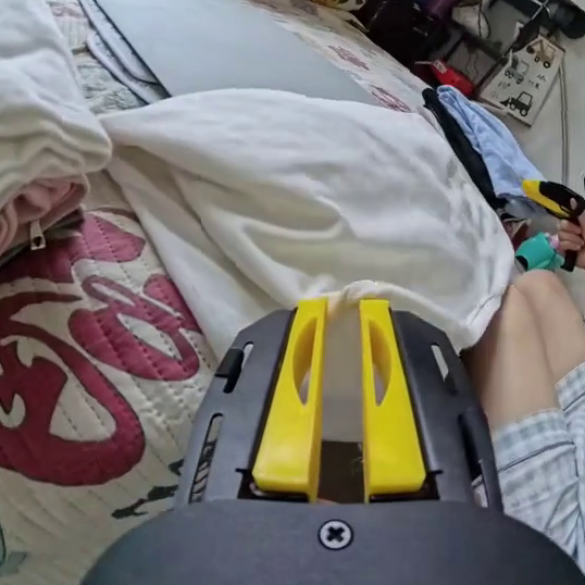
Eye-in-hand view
What is the distance between the camera and the spot at pixel 247,302? A rough figure will do. Tell me briefly.
Answer:
Somewhere near 217 millimeters.
What depth does the camera see the spot at pixel 296,256 at? A rough figure will do. Tell me briefly.
Answer:
About 240 millimeters.
Which is more close to camera, the spot at pixel 250,64 or the spot at pixel 452,402? Tell me briefly.
Answer:
The closer one is the spot at pixel 452,402.
Please give distance of the spot at pixel 452,402 from the spot at pixel 296,256. A rough figure will do. Tell me briefly.
Answer:
~183 millimeters
How far is the spot at pixel 250,64 away from the spot at pixel 400,410? A rough figure will do. Tell me briefly.
Answer:
The distance is about 572 millimeters.
Let me check the distance from the spot at pixel 519,320 to the spot at pixel 418,393. A rough figure will do. Tell me briefly.
Answer:
Roughly 414 millimeters.
Depth reading at the spot at pixel 418,393? A rough figure will do. Tell me briefly.
Answer:
Estimated at 76 millimeters.
